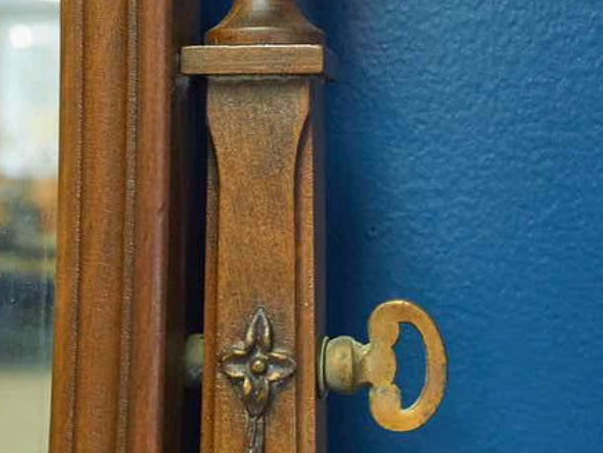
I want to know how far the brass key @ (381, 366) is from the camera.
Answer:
about 489 millimetres
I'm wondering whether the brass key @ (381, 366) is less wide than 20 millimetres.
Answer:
no
